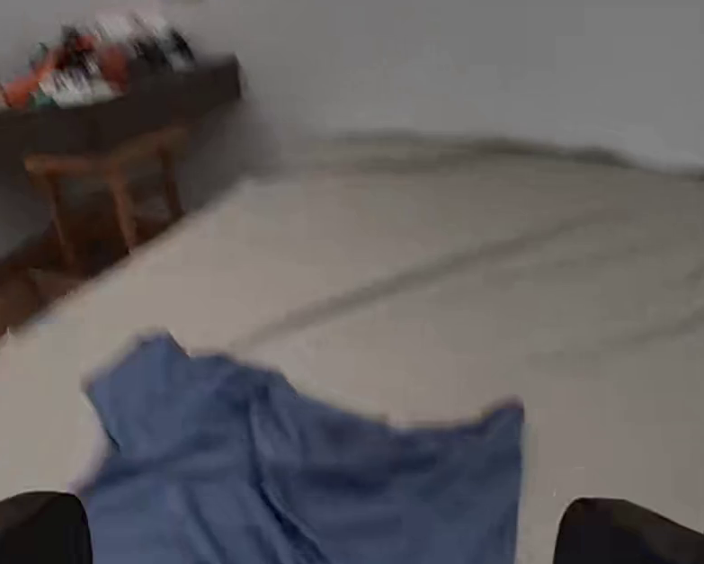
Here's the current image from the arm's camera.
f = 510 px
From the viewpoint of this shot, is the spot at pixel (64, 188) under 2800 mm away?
Yes.

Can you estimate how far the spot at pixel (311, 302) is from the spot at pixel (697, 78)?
Approximately 1082 mm.

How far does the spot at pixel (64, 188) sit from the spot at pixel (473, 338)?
Approximately 1240 mm.

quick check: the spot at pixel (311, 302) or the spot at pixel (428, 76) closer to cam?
The spot at pixel (311, 302).

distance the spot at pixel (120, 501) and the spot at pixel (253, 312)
Approximately 294 mm.

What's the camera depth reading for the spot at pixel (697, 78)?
Approximately 992 mm.

